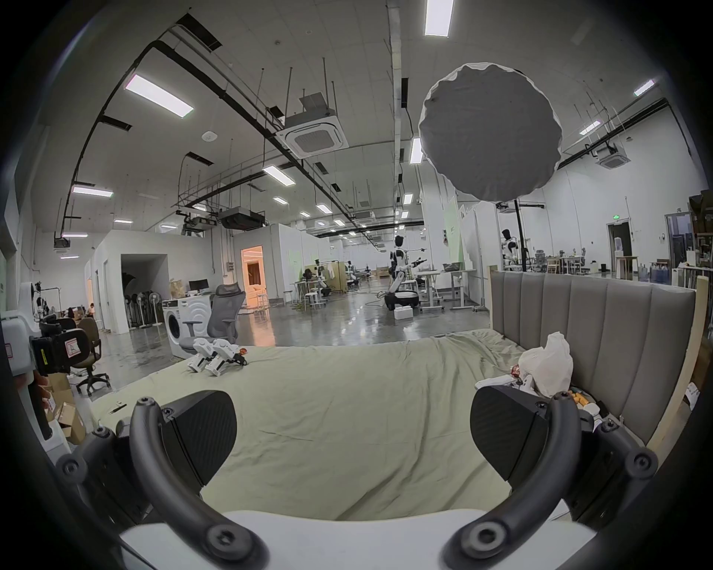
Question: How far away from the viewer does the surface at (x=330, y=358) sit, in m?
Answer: 1.08

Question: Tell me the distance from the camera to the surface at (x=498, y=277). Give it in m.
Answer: 0.98

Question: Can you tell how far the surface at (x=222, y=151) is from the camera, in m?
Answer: 4.80

